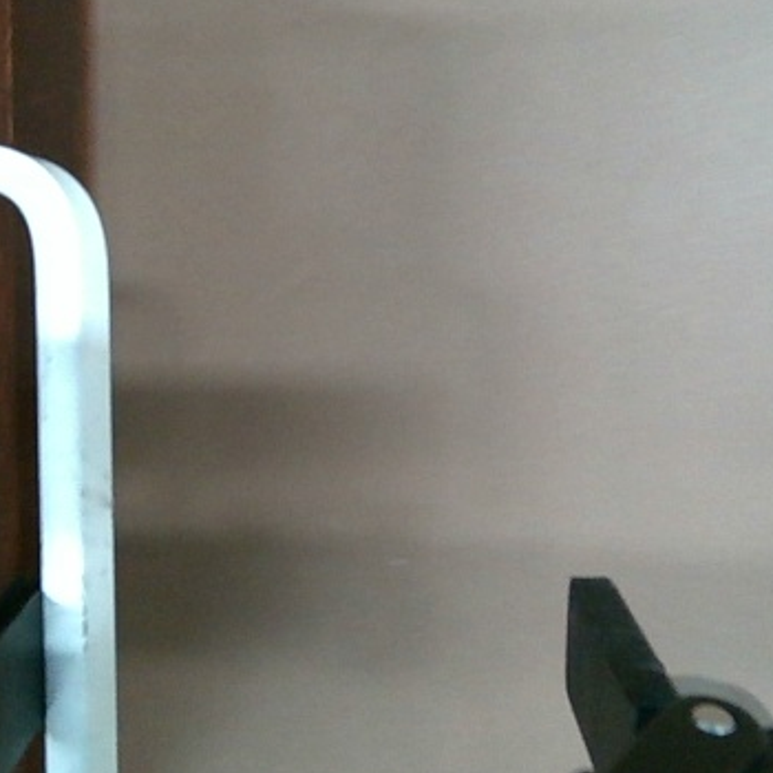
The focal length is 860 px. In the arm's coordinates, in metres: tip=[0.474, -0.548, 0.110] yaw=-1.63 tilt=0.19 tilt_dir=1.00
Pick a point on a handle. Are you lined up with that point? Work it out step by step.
Handle: at (71, 504)
Where the gripper would land: (402, 502)
Error right in the image ~ -0.030 m
Error up in the image ~ 0.033 m
Image right, in the arm's axes = (cos(yaw), sin(yaw)) = (cos(-1.63), sin(-1.63)) = (-0.059, -0.998)
Image up, in the arm's axes = (-sin(yaw), cos(yaw)) = (0.998, -0.059)
Move = error right * image right + error up * image up = -0.030 * (-0.059, -0.998) + 0.033 * (0.998, -0.059) = (0.035, 0.028) m
Goal = tip + move = (0.474, -0.548) + (0.035, 0.028) = (0.509, -0.520) m
Length of the move = sqrt(0.035**2 + 0.028**2) = 0.045 m
Lined up (within 0.02 m)? 0.045 >= 0.02, so no
